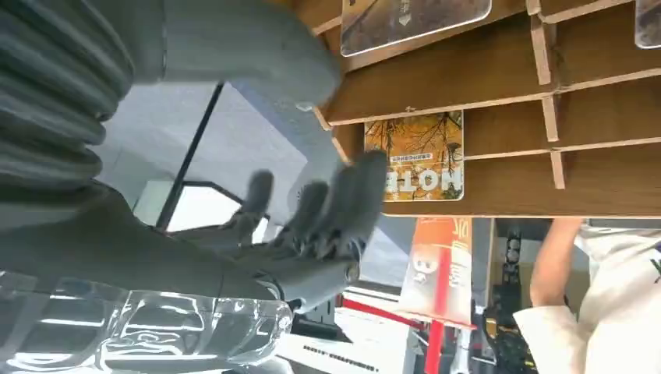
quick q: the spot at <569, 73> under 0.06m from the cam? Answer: No
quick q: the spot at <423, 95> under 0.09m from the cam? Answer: No
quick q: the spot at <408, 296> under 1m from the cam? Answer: Yes
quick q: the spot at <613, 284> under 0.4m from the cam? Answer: No
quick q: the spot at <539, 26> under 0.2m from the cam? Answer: Yes
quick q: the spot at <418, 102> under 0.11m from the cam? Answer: No
